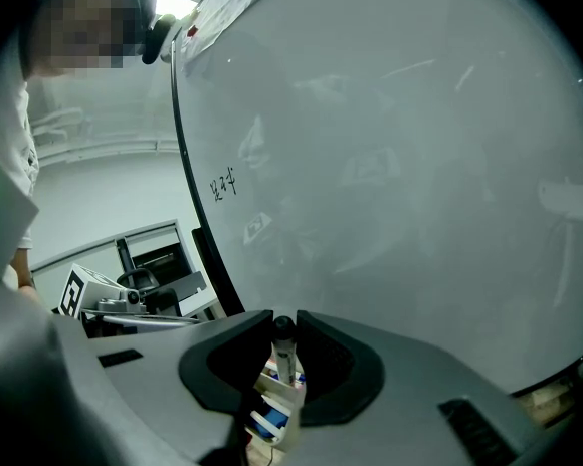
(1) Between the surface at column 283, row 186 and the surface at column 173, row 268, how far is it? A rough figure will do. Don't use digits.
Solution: Two hundred thirty-six centimetres
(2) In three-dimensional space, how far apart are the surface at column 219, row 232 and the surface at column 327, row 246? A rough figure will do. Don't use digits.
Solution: Fourteen centimetres
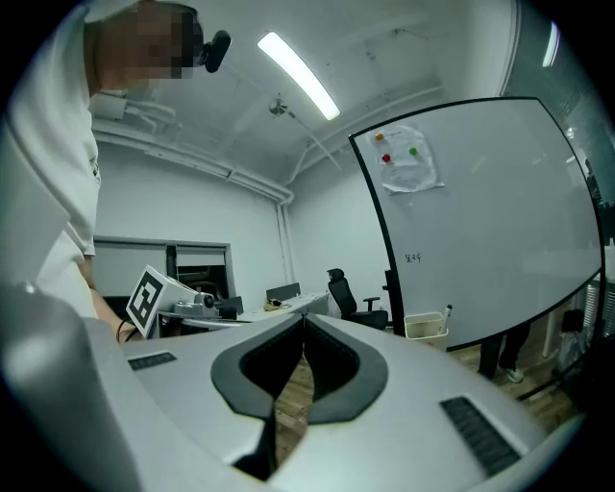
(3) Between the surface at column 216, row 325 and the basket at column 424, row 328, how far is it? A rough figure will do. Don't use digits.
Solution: Fifty-two centimetres
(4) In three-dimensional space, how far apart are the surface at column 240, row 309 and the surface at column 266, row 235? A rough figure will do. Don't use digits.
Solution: One hundred thirty-eight centimetres
